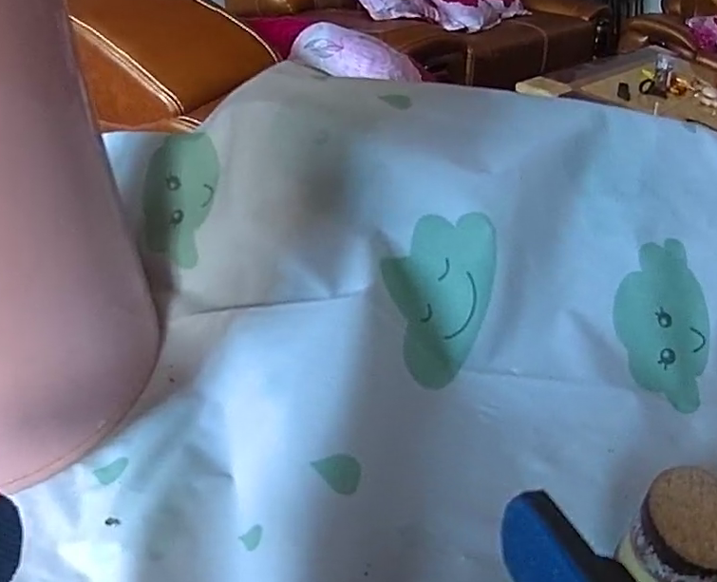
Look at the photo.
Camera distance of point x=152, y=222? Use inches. Around 9.2 in.
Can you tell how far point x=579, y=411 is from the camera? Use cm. Around 18.4 cm.
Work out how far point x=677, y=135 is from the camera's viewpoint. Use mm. Around 226 mm.
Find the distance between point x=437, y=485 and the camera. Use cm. Around 16.0 cm.
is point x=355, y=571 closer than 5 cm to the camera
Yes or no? No.
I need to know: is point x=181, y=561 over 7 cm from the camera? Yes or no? Yes.
